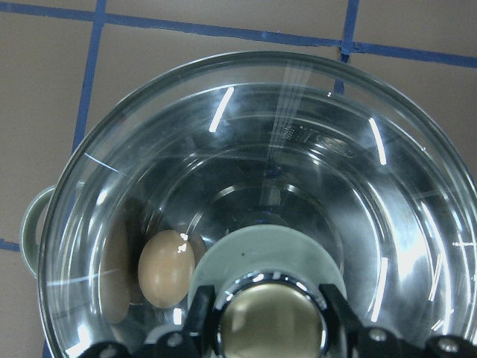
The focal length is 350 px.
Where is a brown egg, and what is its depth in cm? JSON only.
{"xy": [166, 268], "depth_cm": 25.5}
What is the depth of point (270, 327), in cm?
13.0
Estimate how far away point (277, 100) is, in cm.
21.8
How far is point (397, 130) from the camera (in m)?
0.202
